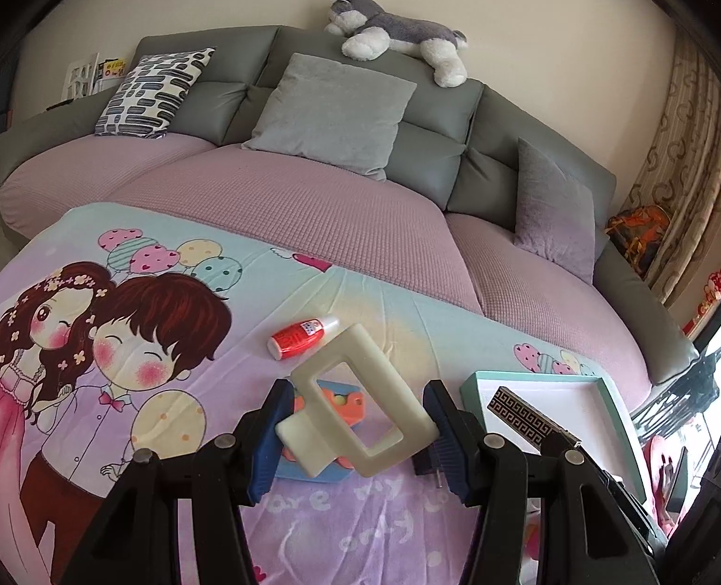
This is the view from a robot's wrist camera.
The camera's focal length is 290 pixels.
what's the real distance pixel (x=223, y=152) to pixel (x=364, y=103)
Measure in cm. 40.6 cm
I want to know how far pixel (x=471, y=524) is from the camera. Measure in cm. 16.9 cm
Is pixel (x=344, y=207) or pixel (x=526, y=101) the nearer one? pixel (x=344, y=207)
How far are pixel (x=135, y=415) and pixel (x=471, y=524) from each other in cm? 28.6 cm
